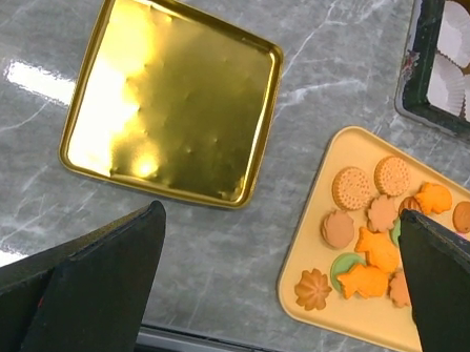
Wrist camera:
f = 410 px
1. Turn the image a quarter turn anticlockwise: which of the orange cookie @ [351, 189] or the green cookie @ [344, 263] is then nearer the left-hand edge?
the orange cookie
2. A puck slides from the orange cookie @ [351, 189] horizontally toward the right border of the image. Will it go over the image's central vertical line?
no
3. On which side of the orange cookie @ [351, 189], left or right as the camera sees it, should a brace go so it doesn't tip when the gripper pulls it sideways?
left
